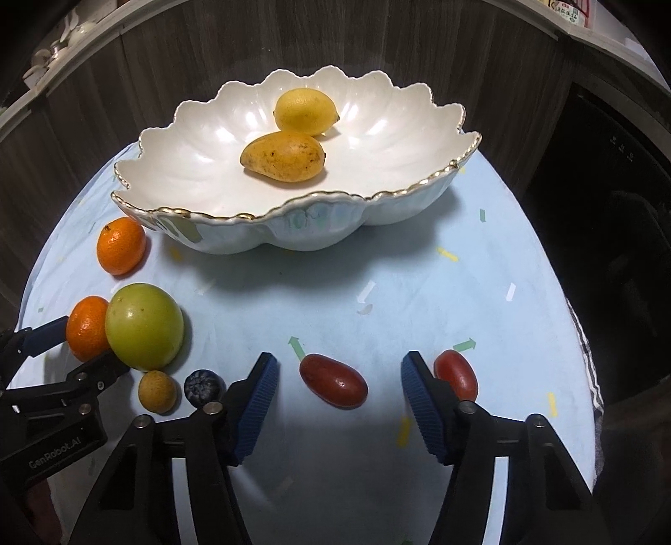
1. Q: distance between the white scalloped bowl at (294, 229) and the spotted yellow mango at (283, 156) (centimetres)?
Around 9.8 cm.
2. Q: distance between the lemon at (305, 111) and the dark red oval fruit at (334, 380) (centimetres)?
Around 22.4 cm.
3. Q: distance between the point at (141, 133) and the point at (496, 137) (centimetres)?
Around 70.2 cm.
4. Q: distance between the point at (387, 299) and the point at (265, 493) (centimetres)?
Around 12.2 cm.
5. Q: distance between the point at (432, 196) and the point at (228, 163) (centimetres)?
Around 20.2 cm.
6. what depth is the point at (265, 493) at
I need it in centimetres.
Somewhere near 9.0 cm.
